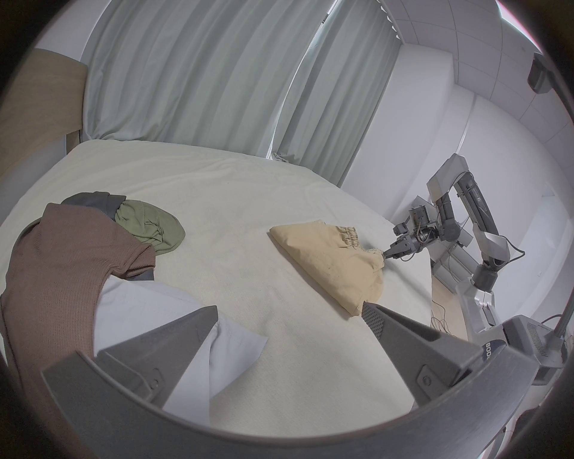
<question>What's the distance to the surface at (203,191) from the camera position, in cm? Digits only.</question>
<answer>41.2</answer>
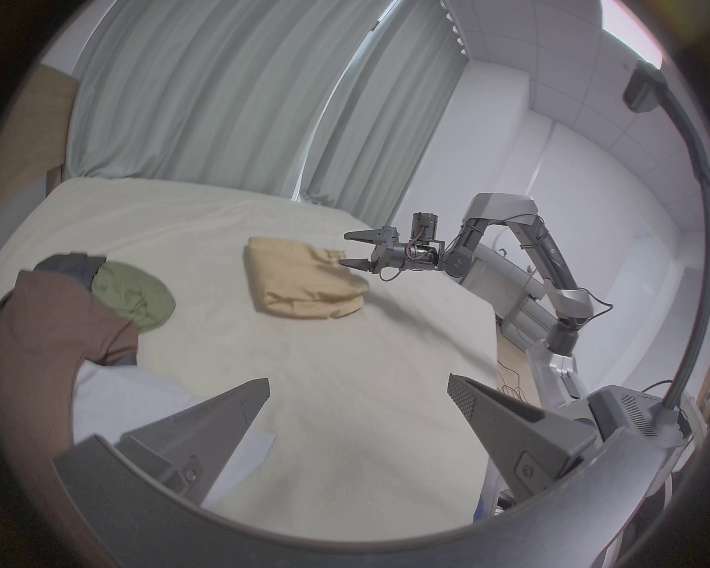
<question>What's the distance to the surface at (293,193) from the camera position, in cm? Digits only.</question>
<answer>127.8</answer>
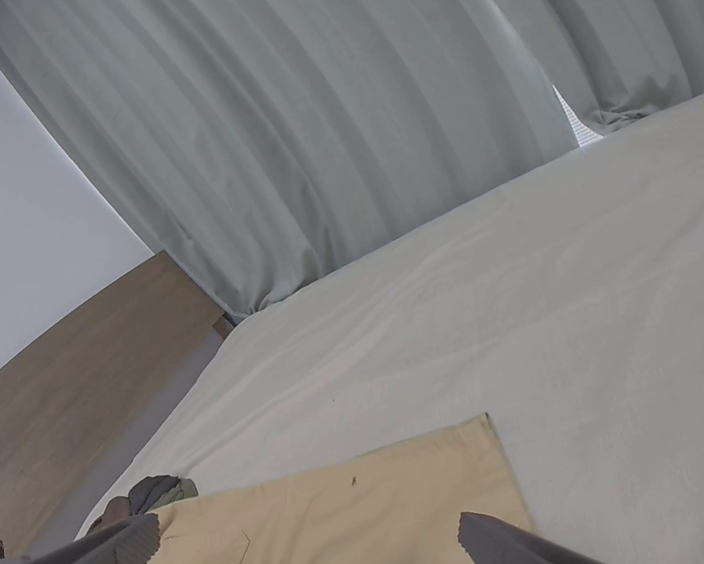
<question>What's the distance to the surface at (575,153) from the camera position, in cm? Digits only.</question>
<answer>79.7</answer>
